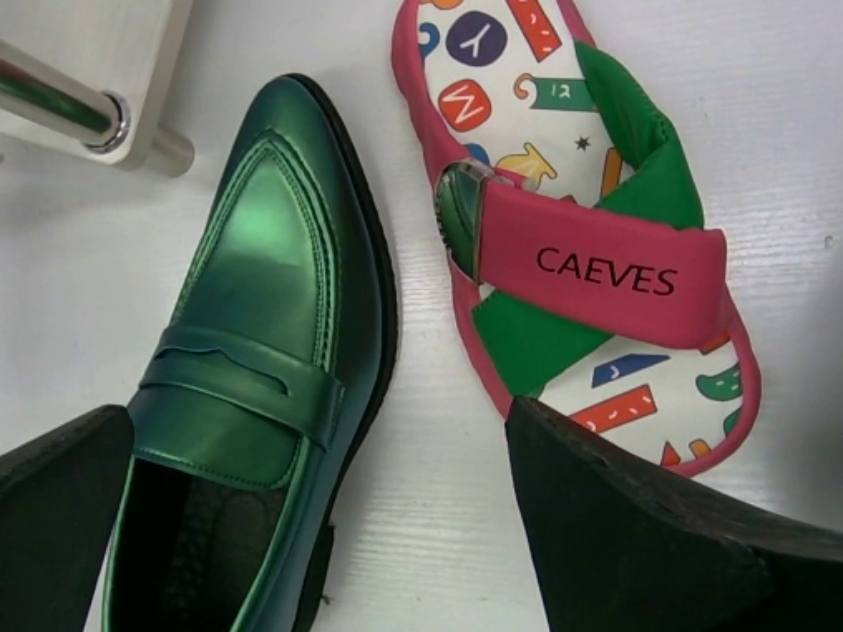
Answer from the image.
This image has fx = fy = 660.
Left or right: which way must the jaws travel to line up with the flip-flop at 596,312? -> right
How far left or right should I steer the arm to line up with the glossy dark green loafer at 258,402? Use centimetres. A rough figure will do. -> left by 3
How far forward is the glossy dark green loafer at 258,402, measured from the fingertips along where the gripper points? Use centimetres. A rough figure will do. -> 8
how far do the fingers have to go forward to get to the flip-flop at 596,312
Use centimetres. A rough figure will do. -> 7
